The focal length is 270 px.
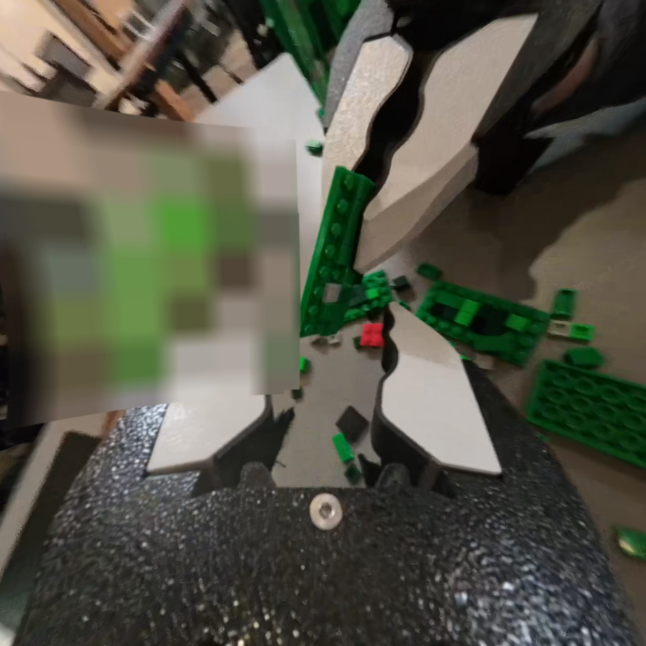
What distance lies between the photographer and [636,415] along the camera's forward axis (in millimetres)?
110

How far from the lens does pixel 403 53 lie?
0.104 metres

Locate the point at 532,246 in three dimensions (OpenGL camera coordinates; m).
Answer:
(0.126, 0.046, -0.163)

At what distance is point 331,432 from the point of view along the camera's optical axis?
6.99 inches

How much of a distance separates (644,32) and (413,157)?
0.409 feet

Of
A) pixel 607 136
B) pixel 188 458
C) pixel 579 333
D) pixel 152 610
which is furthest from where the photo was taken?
pixel 607 136

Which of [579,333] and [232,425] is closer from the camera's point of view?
[232,425]

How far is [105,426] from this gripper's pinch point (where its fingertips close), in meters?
0.329

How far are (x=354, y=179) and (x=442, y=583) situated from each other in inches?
4.16

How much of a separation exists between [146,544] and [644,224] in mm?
235

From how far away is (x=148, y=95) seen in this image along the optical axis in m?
1.804

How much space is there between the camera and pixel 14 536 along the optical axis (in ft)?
1.029

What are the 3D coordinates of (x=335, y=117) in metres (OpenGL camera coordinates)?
(0.005, 0.088, -0.116)

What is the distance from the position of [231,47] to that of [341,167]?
5190mm

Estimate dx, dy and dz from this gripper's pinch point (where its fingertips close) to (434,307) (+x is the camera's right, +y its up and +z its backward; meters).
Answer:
(0.071, 0.001, -0.028)

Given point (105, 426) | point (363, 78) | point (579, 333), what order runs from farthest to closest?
1. point (105, 426)
2. point (579, 333)
3. point (363, 78)

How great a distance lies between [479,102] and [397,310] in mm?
74

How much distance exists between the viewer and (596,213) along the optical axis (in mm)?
154

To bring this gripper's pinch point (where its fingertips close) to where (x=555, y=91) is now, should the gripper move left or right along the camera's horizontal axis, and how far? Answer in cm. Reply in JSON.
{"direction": "right", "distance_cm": 10.7}

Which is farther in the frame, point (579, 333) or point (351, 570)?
point (579, 333)

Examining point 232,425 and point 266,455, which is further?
point 266,455

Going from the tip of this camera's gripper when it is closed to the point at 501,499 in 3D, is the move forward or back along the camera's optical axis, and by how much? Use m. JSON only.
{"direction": "back", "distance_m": 0.089}

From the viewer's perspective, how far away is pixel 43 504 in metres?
0.310

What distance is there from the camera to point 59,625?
0.131ft

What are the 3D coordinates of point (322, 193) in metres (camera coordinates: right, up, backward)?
(0.000, 0.056, -0.117)

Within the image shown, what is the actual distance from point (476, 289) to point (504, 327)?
0.031 metres

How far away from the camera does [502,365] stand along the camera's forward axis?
0.146 m
